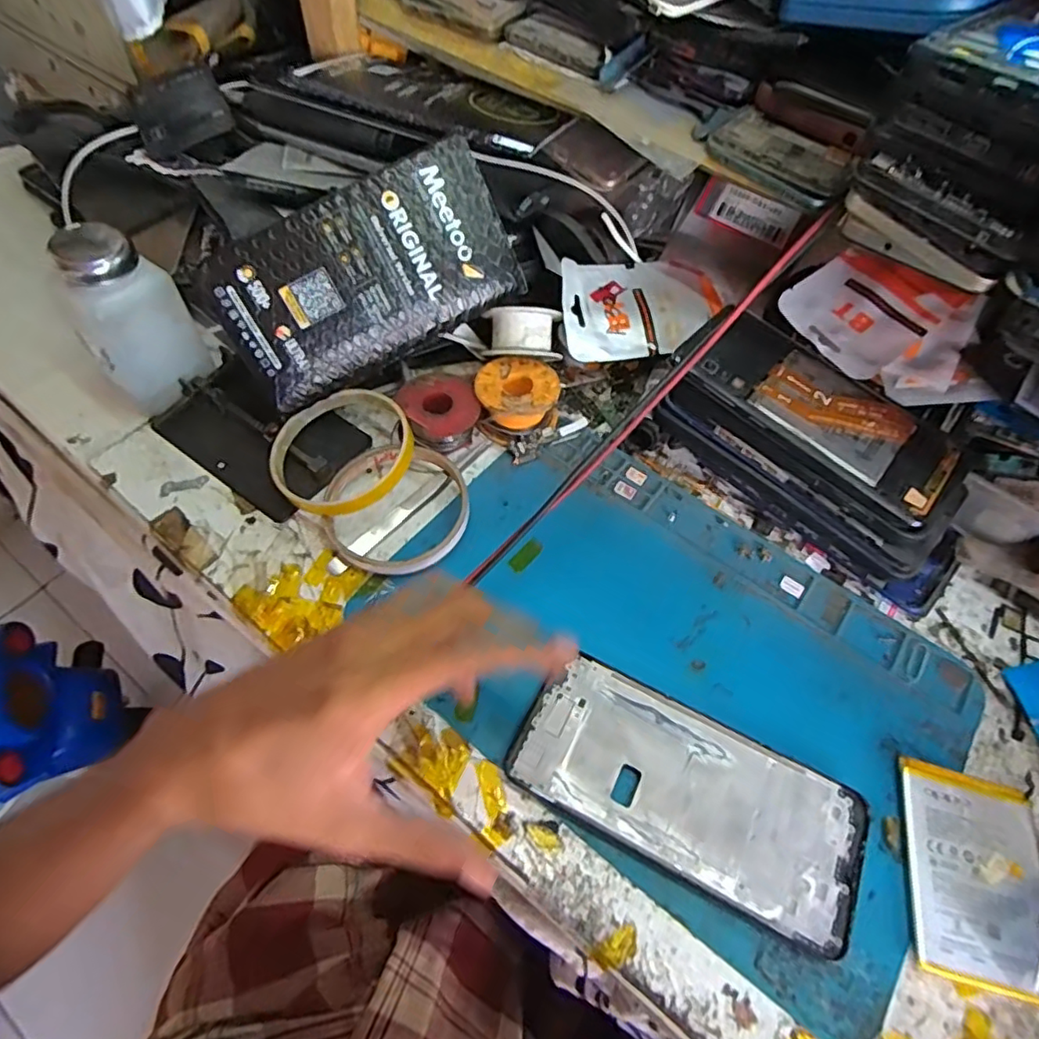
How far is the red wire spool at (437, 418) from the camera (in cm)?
38.6
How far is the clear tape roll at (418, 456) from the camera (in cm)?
35.0
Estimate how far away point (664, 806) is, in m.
0.280
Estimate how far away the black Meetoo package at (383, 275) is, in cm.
35.5
